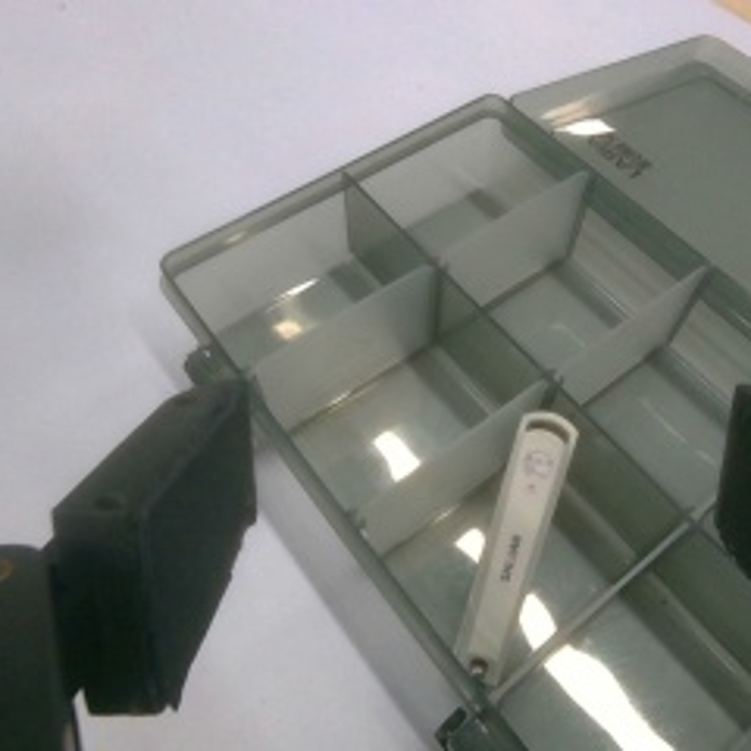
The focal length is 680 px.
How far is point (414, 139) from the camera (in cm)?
22.6
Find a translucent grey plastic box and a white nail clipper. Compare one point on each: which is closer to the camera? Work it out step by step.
Translucent grey plastic box: at (643, 239), depth ≈ 21.5 cm
White nail clipper: at (549, 433), depth ≈ 17.2 cm
Comparison: 17.2 < 21.5
Closer: white nail clipper
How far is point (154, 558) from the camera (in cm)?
6.6
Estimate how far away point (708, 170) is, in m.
0.274
